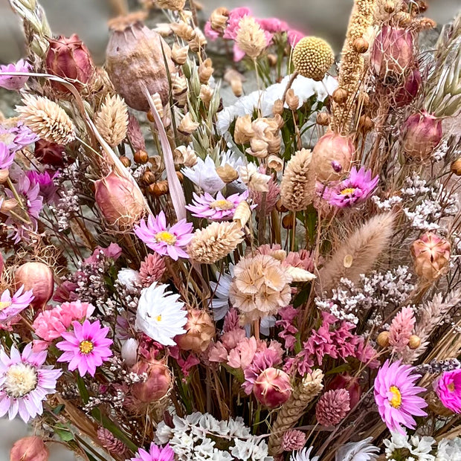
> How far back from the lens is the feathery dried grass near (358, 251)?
The estimated depth of the feathery dried grass near (358, 251) from the camera is 0.388 m.
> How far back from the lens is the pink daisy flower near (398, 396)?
The estimated depth of the pink daisy flower near (398, 396) from the camera is 0.387 m.
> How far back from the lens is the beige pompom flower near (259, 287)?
The estimated depth of the beige pompom flower near (259, 287) from the camera is 0.374 m.
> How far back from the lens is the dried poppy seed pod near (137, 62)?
The estimated depth of the dried poppy seed pod near (137, 62) from the camera is 0.436 m.
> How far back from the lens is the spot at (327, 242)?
The estimated depth of the spot at (327, 242) from the camera is 0.440 m.
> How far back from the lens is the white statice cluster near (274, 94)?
The estimated depth of the white statice cluster near (274, 94) from the camera is 0.489 m.
